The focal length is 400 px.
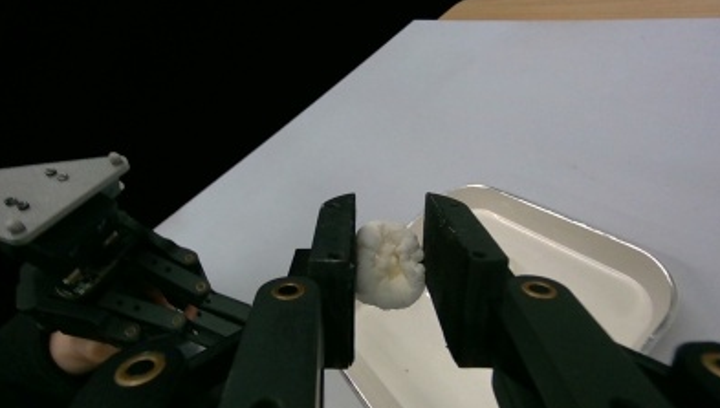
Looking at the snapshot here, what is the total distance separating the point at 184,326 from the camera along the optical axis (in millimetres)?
215

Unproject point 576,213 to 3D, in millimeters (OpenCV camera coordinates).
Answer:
(132, 6, 244)

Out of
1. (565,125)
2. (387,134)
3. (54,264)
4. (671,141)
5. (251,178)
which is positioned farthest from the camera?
(251,178)

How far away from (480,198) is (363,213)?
0.351ft

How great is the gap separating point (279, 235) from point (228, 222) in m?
0.097

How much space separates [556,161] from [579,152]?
1.6cm

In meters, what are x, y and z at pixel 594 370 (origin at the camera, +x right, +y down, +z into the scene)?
(0.030, 0.021, 0.050)

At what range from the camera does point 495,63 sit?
409 mm

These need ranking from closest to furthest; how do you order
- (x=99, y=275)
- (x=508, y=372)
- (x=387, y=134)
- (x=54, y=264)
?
(x=508, y=372) < (x=54, y=264) < (x=99, y=275) < (x=387, y=134)

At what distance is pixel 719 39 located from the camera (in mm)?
285

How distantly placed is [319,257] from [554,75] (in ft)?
1.141

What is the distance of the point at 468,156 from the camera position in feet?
1.077

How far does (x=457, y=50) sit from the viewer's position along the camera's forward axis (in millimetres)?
472

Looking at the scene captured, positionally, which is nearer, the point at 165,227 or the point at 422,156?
the point at 422,156

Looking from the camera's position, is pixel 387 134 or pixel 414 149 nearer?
pixel 414 149

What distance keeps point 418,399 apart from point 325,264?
16.8 cm

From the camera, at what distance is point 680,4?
354 mm

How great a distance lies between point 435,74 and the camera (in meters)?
0.457

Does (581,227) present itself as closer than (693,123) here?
Yes

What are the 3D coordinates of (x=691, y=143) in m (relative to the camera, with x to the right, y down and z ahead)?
(0.199, -0.036, 0.239)

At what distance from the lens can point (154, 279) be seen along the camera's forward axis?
8.85 inches

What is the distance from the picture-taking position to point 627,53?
1.054 feet

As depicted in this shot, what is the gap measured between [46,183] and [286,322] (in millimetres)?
184
